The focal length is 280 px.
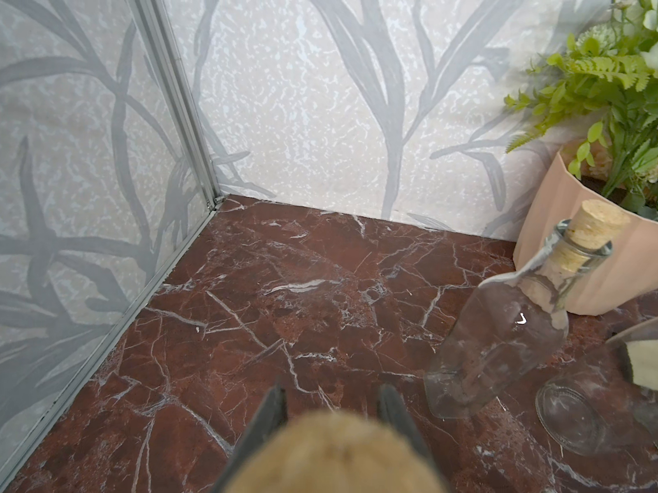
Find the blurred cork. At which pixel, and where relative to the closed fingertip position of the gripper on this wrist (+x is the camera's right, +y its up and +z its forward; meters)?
(337, 457), offset (0.001, 0.004, -0.031)

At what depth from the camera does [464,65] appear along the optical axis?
39.1 cm

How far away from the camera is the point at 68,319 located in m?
0.39

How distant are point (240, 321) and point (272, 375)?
91mm

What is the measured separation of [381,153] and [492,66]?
0.637 feet

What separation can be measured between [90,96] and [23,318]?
0.27 m

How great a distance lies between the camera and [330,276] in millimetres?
464

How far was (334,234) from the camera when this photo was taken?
0.53 metres

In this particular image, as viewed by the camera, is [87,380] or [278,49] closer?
[87,380]

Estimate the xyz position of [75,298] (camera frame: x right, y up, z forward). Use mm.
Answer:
(-354, -67, 392)

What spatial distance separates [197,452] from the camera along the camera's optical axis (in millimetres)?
305

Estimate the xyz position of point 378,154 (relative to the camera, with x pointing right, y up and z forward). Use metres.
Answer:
(0.091, 0.157, 0.504)

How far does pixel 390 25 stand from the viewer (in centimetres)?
37.9

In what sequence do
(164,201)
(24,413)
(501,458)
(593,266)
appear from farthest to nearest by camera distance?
(164,201)
(24,413)
(501,458)
(593,266)

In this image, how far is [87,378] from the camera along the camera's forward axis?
0.35 meters

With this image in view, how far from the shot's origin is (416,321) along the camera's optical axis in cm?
41.1

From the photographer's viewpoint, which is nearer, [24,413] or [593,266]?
[593,266]

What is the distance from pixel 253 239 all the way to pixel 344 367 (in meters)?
0.28
